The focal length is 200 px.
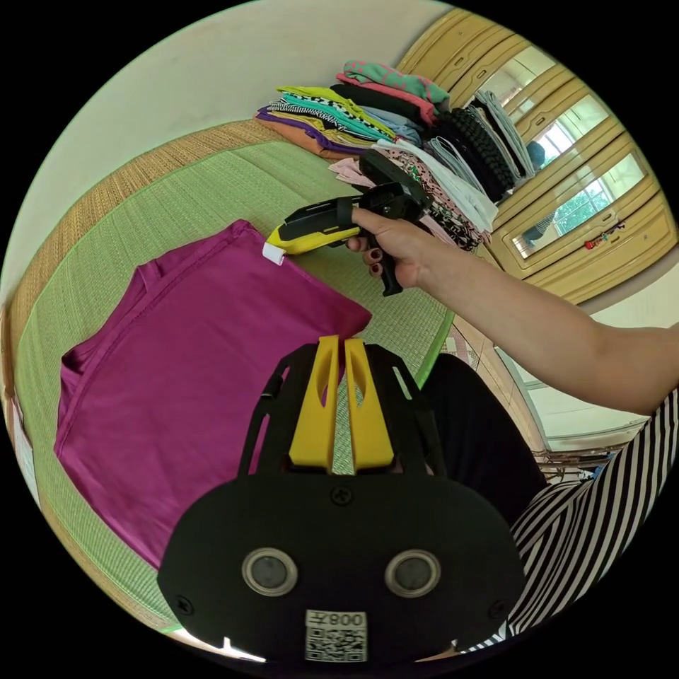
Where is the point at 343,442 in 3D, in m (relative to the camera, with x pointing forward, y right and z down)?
(0.204, 0.000, 0.105)

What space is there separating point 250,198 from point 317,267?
194 mm

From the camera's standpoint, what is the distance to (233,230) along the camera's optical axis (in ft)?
0.750

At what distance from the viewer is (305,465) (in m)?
0.061

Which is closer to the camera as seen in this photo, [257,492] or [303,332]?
[257,492]

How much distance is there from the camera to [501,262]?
0.855 metres

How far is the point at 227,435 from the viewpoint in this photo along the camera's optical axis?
0.168 meters

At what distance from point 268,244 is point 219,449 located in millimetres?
237

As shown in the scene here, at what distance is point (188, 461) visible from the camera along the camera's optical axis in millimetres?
146

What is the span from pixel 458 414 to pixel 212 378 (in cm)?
30.9

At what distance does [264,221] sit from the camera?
26.3 cm

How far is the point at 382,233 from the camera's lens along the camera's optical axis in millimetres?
176

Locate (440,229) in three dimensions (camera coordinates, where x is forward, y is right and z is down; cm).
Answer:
(37.1, 21.9, -26.1)

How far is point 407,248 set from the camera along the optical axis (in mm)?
178

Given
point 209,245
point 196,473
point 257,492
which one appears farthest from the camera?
point 209,245

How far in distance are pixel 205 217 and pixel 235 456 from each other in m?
0.338

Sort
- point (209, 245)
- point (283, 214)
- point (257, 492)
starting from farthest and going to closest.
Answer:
point (283, 214) > point (209, 245) > point (257, 492)

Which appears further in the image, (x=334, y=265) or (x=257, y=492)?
(x=334, y=265)

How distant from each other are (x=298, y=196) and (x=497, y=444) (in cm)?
52.4

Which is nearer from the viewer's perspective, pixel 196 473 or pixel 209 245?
pixel 196 473

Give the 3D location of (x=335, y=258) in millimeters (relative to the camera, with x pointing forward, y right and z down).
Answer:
(282, -12, -131)

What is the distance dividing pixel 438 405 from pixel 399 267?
0.189m

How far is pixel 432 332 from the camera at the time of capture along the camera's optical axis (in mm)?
305
